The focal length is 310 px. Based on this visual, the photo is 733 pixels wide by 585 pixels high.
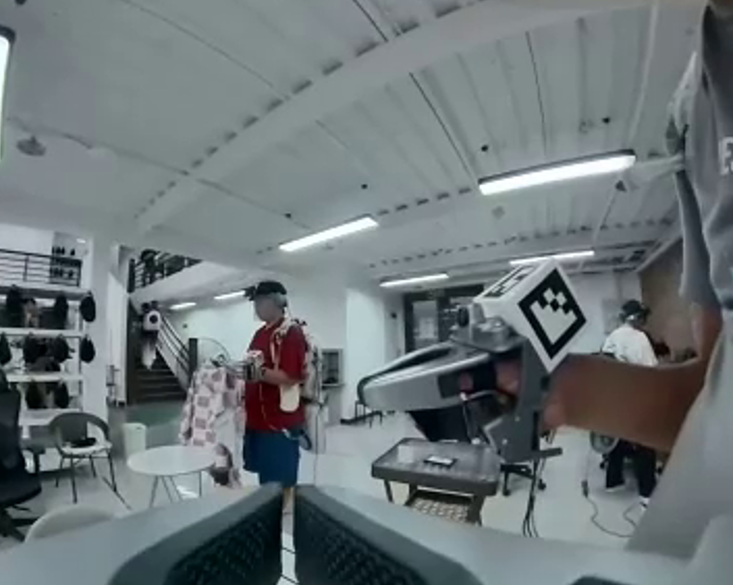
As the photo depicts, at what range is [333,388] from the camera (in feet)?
15.933

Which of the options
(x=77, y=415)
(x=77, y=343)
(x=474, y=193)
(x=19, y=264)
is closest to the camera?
(x=77, y=415)

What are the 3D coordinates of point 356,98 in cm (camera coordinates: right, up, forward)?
(-1.8, 114.2, 176.4)

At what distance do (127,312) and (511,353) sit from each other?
582.8 centimetres

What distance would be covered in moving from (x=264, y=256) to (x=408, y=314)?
257.3 centimetres

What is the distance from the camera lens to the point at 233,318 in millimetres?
4989

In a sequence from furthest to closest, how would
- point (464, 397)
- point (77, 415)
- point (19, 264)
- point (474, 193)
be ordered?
point (19, 264)
point (474, 193)
point (77, 415)
point (464, 397)

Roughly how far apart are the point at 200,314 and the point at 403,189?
4.053 metres

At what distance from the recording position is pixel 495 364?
0.779 feet

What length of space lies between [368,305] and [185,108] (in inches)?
156.08

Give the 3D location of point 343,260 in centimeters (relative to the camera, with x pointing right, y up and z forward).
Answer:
(-35.9, 52.6, 516.0)

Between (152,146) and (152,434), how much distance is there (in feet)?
10.278

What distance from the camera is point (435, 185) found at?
322.8cm

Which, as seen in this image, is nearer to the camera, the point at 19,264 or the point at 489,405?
the point at 489,405

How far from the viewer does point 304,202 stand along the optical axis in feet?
10.993

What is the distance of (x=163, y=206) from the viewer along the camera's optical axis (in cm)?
275.3

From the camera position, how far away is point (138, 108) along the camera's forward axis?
5.376 feet

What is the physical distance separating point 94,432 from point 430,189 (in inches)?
161.37

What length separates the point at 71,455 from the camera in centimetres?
149.3

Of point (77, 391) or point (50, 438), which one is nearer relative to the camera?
point (50, 438)

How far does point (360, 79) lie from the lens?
170.9cm

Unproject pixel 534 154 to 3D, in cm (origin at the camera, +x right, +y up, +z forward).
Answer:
(151.2, 122.4, 270.9)

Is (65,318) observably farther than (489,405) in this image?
Yes
